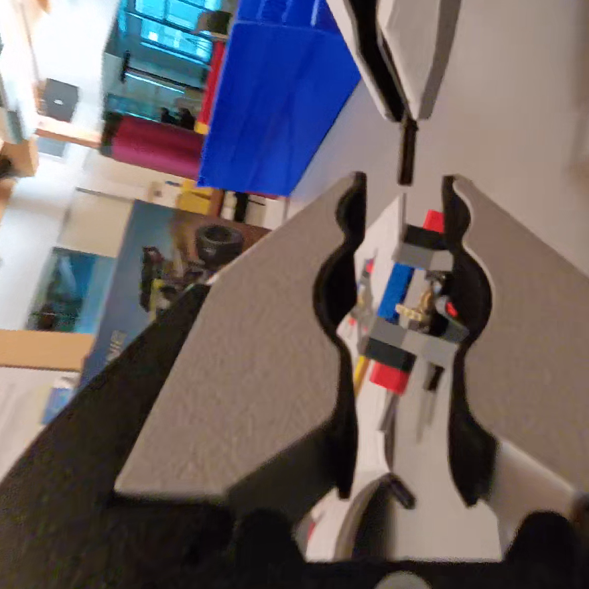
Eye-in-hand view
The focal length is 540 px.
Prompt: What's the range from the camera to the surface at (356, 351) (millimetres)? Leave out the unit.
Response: 304

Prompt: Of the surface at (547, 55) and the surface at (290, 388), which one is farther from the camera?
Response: surface at (547, 55)

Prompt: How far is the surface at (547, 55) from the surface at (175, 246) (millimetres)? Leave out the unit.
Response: 327

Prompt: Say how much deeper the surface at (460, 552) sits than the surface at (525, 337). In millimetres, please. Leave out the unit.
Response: 94

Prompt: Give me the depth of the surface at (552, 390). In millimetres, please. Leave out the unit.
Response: 72

